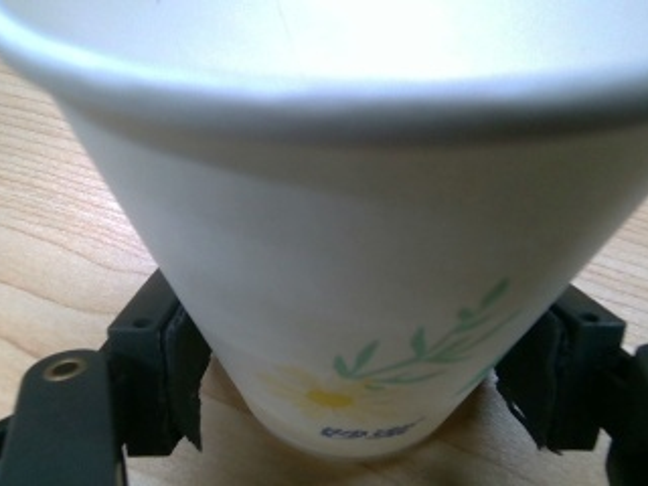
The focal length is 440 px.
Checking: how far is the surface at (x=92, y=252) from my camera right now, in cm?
12.0cm
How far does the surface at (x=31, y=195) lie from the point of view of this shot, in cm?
13.0cm
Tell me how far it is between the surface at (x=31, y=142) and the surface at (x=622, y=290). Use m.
0.181m
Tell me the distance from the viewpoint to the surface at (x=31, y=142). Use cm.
14.0cm
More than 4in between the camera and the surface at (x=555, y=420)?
no
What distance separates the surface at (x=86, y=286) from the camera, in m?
0.115m
